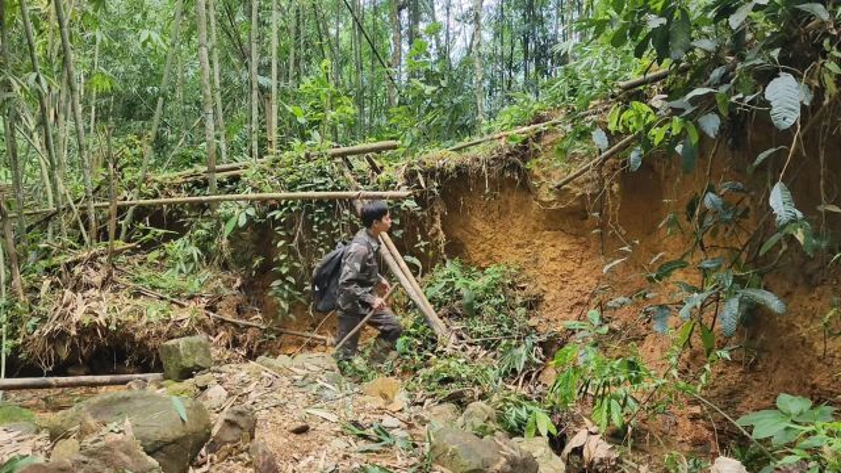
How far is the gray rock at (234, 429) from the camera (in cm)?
310.4
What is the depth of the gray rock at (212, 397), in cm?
381.1
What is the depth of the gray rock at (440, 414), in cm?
402.3
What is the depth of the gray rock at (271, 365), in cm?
449.2
